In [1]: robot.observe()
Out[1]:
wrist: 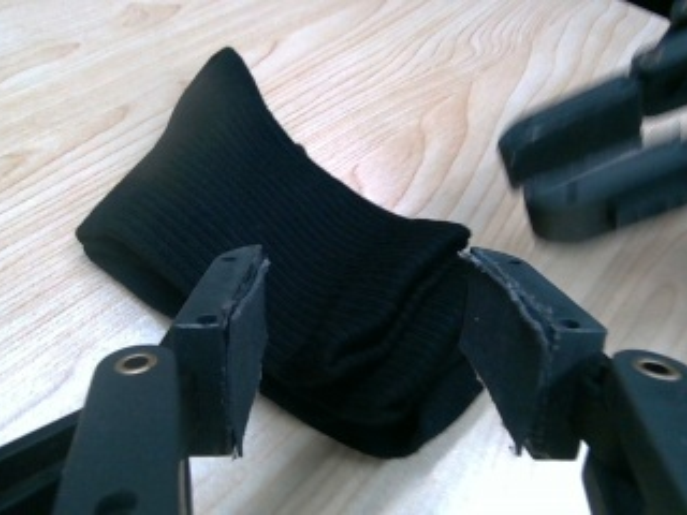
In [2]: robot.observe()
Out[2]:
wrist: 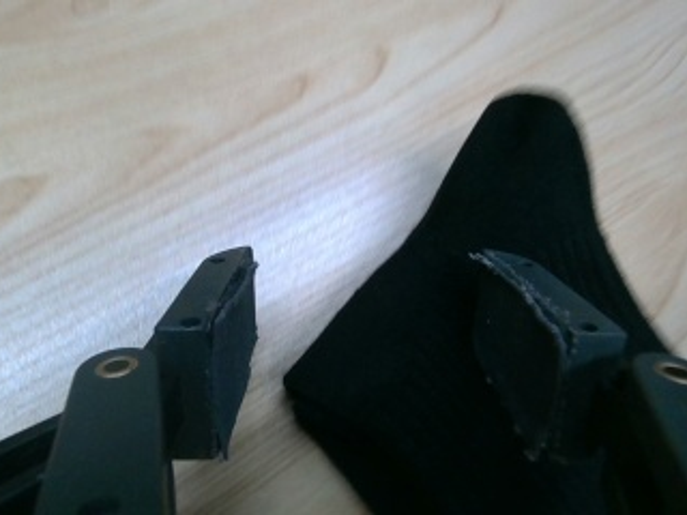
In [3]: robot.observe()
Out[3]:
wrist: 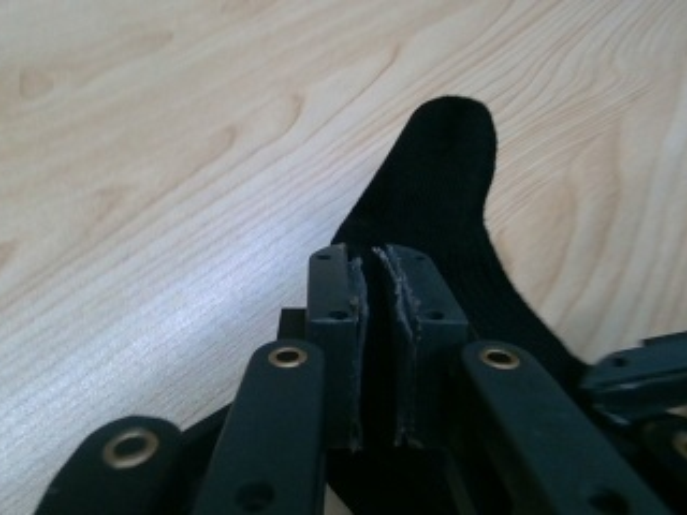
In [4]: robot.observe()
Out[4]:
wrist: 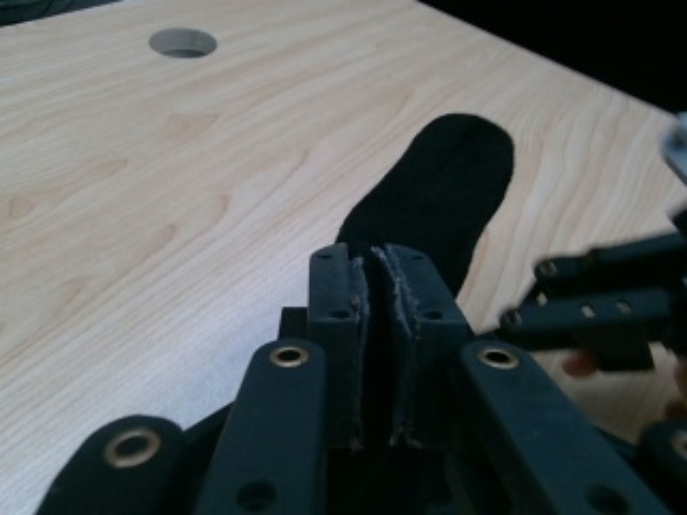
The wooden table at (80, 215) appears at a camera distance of 21.9 centimeters.
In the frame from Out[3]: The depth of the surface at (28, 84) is 16.3 centimeters.
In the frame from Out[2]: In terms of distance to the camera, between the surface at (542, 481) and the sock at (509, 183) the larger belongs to the sock at (509, 183).
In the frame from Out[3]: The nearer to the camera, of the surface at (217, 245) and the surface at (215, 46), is the surface at (217, 245).
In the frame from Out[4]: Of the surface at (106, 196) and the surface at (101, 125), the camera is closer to the surface at (106, 196).
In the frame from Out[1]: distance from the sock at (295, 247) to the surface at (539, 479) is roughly 10.4 centimeters
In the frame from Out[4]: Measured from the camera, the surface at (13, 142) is 24.4 centimeters away.
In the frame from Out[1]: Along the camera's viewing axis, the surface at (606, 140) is 13.7 centimeters out.
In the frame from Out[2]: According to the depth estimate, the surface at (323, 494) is 9.9 centimeters from the camera.
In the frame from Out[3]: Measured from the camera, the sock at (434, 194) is 17.2 centimeters away.
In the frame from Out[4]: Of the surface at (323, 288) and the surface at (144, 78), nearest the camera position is the surface at (323, 288).
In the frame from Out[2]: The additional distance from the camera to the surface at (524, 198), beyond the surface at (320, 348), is 2.4 centimeters.
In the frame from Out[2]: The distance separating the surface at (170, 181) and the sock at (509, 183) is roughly 8.9 centimeters.
